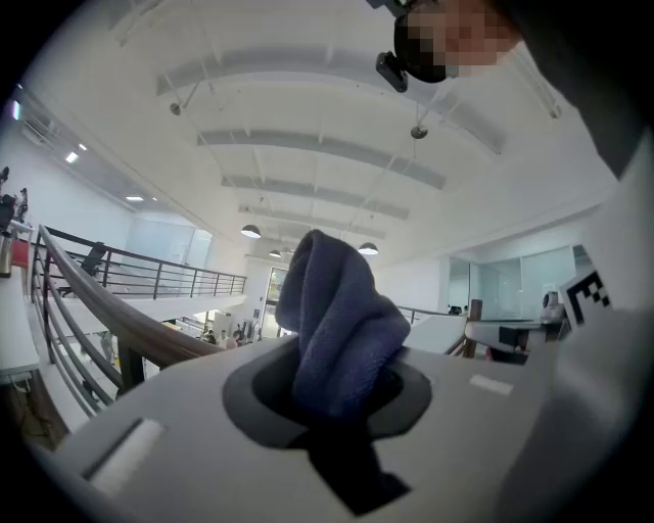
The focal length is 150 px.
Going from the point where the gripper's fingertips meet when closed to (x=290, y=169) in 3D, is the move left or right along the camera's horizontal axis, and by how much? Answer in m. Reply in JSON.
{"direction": "left", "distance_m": 0.713}

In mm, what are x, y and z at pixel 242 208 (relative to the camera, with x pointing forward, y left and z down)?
(4327, 2572, -1646)

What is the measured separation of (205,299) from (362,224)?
15.826ft

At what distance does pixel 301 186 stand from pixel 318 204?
66.9 cm

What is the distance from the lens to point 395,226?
409.0 cm

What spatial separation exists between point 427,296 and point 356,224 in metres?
2.792

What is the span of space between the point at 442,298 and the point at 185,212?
17.483ft

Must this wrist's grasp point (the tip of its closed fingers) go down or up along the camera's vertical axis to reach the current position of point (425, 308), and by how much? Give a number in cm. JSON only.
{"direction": "down", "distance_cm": 88.3}

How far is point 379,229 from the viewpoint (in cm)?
450.8

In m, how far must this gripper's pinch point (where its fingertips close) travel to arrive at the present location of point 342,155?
2.723

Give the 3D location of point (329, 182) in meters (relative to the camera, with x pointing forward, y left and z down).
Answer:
(3.071, -0.083, -1.693)

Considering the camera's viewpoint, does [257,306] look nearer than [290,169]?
No

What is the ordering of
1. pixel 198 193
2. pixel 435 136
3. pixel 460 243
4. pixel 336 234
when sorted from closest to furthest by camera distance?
pixel 435 136 → pixel 460 243 → pixel 198 193 → pixel 336 234

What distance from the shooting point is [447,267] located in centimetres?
257.5

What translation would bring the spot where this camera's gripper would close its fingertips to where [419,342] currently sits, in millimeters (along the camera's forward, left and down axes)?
(1356, -1047, 860)

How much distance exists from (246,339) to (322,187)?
6287mm

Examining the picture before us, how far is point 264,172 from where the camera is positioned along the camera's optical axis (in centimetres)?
294.9

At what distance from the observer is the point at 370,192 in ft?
9.716

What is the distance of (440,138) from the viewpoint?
1500mm

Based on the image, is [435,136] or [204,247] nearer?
[435,136]

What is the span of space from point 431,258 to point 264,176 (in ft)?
13.028

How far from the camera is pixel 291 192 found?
3.294 metres

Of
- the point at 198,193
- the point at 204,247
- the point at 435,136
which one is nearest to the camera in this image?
the point at 435,136

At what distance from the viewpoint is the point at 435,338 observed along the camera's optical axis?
1498 mm

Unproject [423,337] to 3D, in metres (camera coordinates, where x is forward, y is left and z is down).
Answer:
(1.482, -1.112, 0.864)

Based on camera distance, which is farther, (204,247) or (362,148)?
(204,247)

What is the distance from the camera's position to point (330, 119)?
5.563ft
